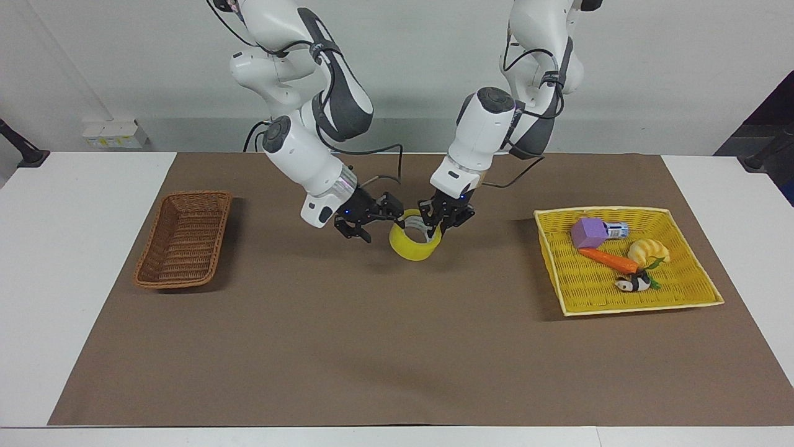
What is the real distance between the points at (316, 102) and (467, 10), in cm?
110.3
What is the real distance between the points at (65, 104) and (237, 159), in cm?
126.0
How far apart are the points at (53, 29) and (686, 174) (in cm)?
238.5
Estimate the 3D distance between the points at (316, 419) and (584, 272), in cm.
73.0
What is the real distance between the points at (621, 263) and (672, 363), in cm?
24.6
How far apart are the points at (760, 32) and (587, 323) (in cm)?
163.7
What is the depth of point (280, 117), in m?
0.649
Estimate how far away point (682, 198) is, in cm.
114.3
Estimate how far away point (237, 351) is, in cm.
86.1
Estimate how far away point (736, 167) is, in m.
1.240
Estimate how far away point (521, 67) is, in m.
1.141
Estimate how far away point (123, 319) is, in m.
0.901
